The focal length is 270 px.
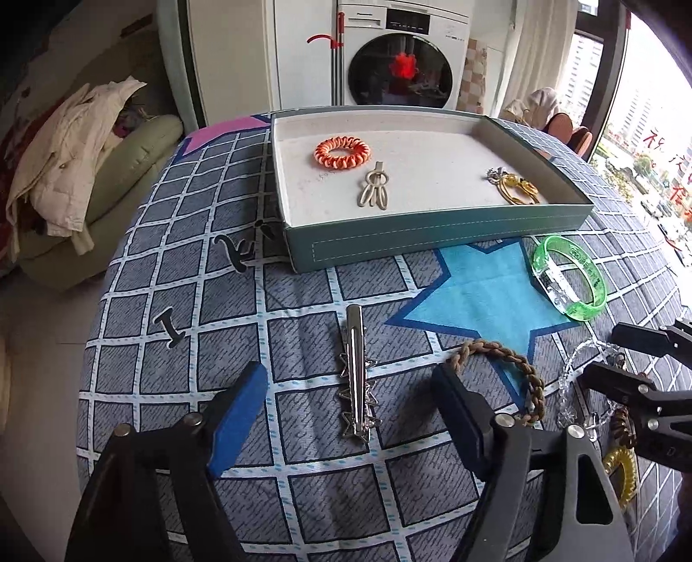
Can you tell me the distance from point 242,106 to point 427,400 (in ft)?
3.408

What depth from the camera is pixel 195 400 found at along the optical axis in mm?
113

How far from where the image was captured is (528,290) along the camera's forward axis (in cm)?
15.2

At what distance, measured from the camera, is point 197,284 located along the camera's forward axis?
0.153 meters

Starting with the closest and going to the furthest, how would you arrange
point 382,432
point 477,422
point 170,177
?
point 477,422 → point 382,432 → point 170,177

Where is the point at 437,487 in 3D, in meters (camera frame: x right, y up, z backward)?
(0.039, -0.084, -0.091)

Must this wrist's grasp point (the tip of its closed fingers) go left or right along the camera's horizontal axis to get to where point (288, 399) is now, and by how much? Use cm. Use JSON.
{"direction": "left", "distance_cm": 2.7}

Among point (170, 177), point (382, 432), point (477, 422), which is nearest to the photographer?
point (477, 422)

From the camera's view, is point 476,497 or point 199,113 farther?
point 199,113

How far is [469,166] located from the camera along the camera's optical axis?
23.9 centimetres

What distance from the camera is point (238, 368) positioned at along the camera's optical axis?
123 mm

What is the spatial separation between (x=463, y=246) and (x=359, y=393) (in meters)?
0.125

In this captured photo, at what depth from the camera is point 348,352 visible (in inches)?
4.85

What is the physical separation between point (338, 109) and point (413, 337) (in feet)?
0.877

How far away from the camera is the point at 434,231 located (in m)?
0.152

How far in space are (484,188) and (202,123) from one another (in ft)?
3.355

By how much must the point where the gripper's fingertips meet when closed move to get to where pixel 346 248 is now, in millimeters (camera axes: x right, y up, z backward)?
(-1, 61, -16)

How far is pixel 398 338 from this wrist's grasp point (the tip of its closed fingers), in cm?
2.9

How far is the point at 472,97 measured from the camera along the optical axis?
3.276 ft

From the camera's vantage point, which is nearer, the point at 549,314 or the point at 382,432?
the point at 382,432

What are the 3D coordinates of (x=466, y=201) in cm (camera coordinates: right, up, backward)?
(9.8, 7.9, -19.9)

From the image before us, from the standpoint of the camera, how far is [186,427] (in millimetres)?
65

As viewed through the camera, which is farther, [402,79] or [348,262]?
[402,79]

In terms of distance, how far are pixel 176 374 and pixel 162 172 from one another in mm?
266

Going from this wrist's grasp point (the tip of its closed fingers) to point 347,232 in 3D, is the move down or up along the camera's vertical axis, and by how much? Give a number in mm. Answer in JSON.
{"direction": "up", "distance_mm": 68}

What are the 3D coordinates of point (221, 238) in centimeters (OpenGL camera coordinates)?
(-9.3, 4.2, -17.6)

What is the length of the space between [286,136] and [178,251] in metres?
0.183
